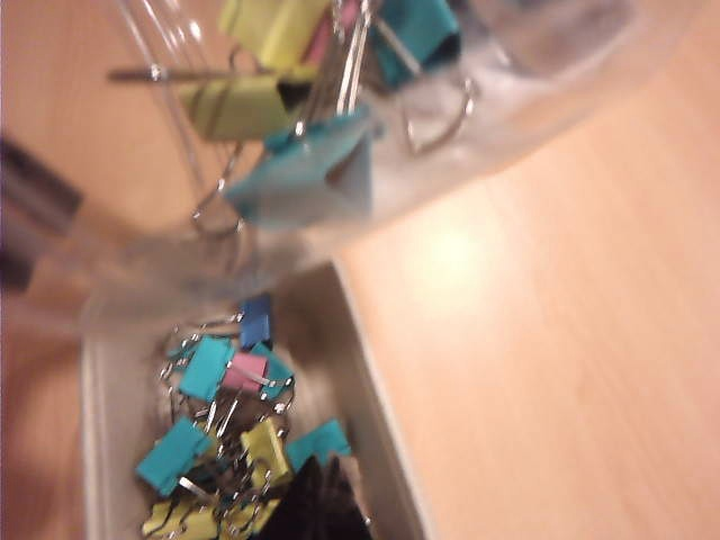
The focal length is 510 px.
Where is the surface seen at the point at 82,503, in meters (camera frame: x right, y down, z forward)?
(-0.126, 0.104, 0.227)

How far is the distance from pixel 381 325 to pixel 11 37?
38.6cm

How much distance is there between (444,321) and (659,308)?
0.12 metres

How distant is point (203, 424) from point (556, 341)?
180mm

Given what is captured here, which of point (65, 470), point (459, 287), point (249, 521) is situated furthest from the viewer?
point (459, 287)

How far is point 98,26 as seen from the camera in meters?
0.42

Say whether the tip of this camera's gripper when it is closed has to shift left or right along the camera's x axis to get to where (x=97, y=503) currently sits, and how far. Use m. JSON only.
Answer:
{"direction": "left", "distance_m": 0.085}

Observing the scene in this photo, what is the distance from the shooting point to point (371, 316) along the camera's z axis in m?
0.28

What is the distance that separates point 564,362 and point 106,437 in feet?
0.70

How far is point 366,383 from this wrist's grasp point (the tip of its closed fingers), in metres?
0.12

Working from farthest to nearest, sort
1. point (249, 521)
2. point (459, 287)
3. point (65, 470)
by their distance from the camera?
1. point (459, 287)
2. point (65, 470)
3. point (249, 521)

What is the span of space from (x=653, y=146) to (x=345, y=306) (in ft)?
0.85

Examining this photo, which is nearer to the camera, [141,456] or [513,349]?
[141,456]

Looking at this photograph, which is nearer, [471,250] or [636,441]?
[636,441]

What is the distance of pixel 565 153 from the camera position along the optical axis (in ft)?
1.14

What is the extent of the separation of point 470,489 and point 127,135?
0.30 meters

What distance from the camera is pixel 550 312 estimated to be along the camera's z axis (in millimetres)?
280

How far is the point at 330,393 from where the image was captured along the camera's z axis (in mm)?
248

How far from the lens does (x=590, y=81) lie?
0.38m

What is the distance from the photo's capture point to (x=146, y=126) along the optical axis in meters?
0.35

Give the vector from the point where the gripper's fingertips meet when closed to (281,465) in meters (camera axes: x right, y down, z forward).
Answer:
(-0.027, 0.046, 0.120)

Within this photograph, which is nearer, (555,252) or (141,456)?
(141,456)

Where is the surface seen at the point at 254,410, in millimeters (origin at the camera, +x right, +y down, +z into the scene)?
(-51, 65, 234)

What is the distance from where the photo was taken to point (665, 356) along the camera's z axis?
26.6 centimetres

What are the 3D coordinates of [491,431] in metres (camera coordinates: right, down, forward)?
(0.059, 0.078, 0.245)

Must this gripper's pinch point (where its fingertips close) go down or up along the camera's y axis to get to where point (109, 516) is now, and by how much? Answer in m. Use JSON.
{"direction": "down", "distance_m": 0.050}

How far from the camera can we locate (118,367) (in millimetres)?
223
